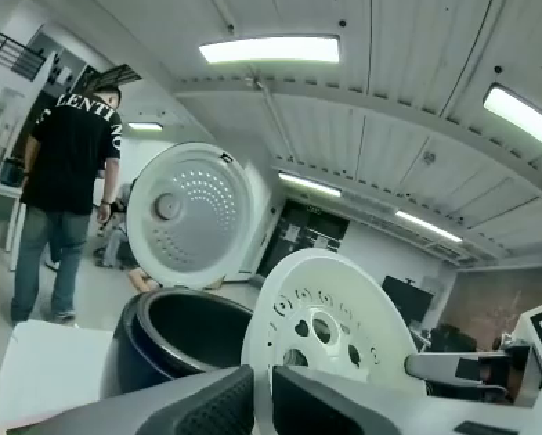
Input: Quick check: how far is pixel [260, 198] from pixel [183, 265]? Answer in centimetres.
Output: They're about 403 cm apart.
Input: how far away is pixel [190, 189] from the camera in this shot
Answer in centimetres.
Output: The depth is 36 cm.
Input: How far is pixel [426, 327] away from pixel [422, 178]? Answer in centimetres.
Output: Looks like 356 cm.
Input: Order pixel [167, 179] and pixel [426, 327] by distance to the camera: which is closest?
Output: The closer one is pixel [167, 179].
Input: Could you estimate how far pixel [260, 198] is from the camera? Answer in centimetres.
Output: Depth: 437 cm.
